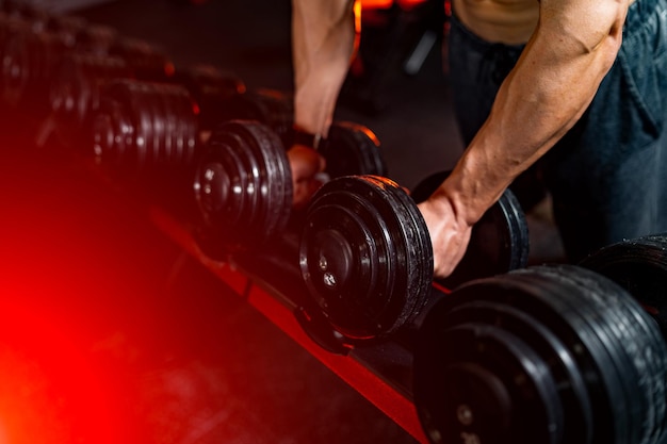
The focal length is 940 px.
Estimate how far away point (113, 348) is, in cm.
145.7
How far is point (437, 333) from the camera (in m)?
0.95
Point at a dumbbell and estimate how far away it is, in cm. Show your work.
Pixel: (391, 253)
Edge pixels: (302, 268), (525, 232)
Size in pixels = sqrt((525 - 302)^2 + (268 - 232)^2) = 226 px
Physical size: about 27.0 cm
Distance = focal length * physical size / size in pixels = 940 * 27.0 / 226 = 112.3 cm
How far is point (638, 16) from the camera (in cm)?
115.7
